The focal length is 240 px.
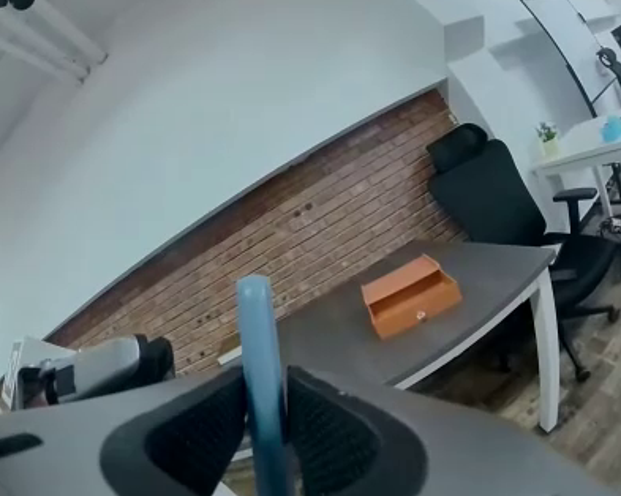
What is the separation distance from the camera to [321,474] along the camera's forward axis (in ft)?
0.25

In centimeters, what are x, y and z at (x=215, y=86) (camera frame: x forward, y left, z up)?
(102.3, 45.4, 84.0)

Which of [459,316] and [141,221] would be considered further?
[141,221]

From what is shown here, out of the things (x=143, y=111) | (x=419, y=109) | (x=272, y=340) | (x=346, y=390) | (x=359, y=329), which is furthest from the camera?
(x=419, y=109)

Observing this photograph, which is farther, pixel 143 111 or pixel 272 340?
pixel 143 111

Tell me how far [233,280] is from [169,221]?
44.9cm

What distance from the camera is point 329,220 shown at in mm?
1236

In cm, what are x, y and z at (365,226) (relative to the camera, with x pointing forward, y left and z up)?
(125.0, -28.9, 11.1)

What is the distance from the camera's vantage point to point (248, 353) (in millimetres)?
100

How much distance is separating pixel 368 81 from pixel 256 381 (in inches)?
54.36

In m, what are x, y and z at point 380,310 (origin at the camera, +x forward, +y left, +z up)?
(0.714, -0.214, -0.187)

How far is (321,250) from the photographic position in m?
1.24

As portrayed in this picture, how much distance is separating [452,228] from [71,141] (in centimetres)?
232.8

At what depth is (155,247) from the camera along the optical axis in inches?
40.75

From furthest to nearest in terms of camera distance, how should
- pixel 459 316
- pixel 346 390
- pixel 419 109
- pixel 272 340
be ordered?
pixel 419 109 → pixel 459 316 → pixel 272 340 → pixel 346 390

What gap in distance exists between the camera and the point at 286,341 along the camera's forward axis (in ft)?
3.05

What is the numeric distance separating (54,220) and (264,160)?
4.548 ft

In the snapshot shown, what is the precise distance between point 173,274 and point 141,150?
701mm

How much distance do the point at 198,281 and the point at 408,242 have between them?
3.804 feet

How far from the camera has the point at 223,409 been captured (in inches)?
3.28

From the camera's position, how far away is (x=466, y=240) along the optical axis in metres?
1.29

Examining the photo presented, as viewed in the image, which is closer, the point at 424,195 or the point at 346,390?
the point at 346,390

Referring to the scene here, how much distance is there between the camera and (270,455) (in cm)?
9.3
